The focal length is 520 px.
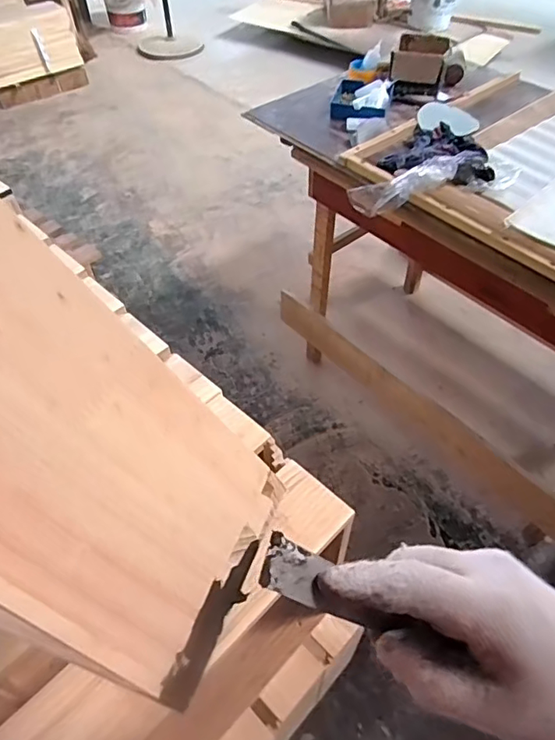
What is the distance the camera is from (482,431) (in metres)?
1.60

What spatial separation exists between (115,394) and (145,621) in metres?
0.10

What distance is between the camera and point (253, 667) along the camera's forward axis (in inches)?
30.15

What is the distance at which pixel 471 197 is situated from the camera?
3.361ft

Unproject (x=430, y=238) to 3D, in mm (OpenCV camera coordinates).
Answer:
(326, -279, 1097)

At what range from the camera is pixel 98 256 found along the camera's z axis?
2024 millimetres

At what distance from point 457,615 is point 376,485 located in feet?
4.36

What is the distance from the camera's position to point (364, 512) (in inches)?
57.11

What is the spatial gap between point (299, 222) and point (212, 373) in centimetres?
90.0

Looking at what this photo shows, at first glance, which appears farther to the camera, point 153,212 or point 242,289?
point 153,212

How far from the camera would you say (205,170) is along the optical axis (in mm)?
2622

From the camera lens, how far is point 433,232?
107.8 centimetres

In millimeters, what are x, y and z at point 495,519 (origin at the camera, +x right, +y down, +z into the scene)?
(621, 425, 1470)

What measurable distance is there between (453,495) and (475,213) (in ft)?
2.83

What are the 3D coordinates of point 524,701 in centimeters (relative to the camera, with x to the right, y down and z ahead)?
(10.9, 14.6, 22.7)

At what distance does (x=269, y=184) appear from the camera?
2.53 m

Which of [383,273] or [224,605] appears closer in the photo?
[224,605]

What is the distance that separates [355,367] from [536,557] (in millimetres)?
728

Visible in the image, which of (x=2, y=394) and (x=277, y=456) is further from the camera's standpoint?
(x=277, y=456)

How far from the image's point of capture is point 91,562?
205mm

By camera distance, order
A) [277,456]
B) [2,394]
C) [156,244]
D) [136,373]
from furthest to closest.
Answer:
[156,244]
[277,456]
[136,373]
[2,394]

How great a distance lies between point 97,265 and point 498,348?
5.220 feet

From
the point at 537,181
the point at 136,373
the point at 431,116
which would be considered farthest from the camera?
the point at 431,116
